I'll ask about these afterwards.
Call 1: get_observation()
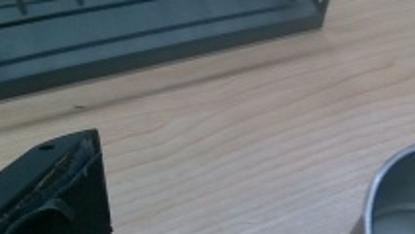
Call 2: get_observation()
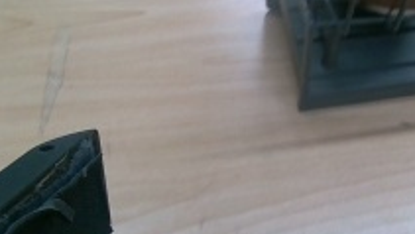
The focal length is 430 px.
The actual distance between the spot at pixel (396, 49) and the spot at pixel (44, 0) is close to 0.238 m.
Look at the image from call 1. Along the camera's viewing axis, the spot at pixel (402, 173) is 0.141 m out.
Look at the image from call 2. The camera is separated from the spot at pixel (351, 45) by 0.241 m.
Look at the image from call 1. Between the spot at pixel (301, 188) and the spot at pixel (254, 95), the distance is 0.068 m.
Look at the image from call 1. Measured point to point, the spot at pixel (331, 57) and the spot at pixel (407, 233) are 0.143 m apart.
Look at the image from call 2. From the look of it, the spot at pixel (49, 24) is 0.301 m from the camera.
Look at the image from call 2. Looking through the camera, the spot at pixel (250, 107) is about 0.245 m away.
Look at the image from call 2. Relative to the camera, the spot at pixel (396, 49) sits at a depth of 0.239 m.
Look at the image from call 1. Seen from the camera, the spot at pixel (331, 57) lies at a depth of 0.284 m.
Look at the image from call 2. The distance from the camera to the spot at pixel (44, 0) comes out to 0.318 m.
